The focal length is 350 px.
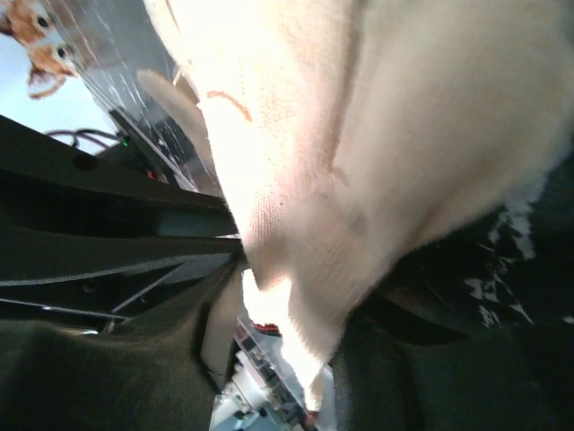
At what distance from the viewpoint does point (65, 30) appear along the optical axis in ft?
1.481

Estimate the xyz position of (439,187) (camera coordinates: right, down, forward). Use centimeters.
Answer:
(2.9, -0.6, 6.8)

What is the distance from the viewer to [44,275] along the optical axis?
0.381ft

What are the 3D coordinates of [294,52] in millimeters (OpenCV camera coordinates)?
(2, -39, 82)

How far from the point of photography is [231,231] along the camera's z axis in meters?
0.164

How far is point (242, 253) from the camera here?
0.144 meters

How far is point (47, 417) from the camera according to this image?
31 millimetres

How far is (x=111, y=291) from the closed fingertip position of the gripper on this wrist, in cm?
7.9

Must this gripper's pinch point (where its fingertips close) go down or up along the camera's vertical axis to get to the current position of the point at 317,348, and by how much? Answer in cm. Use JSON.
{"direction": "down", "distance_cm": 2.1}

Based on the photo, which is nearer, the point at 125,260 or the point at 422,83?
the point at 422,83

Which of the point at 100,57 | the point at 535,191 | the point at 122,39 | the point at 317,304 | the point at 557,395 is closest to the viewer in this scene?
the point at 557,395

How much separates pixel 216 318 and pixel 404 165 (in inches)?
2.24

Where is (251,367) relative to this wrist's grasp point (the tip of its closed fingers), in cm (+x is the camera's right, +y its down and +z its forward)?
(-9.0, 35.8, 74.4)

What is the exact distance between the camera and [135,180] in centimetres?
14.2

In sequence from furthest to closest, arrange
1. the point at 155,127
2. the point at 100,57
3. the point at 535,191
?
the point at 100,57 > the point at 155,127 > the point at 535,191

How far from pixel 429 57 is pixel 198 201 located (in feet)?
0.362

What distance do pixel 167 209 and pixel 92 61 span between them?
1.155 ft

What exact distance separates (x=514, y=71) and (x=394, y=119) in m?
0.024

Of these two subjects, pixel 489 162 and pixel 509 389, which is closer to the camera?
pixel 509 389

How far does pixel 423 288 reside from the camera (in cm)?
10.0

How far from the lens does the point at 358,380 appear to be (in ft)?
0.226

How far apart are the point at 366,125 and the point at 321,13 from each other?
24 mm

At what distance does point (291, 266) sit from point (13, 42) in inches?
26.84

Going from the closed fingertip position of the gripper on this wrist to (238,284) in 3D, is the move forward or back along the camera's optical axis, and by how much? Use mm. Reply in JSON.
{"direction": "back", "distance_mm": 26}

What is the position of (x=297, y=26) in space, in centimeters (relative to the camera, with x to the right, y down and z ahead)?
(0.2, -4.3, 7.7)

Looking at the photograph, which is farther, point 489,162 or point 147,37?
point 147,37

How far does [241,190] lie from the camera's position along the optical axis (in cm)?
11.9
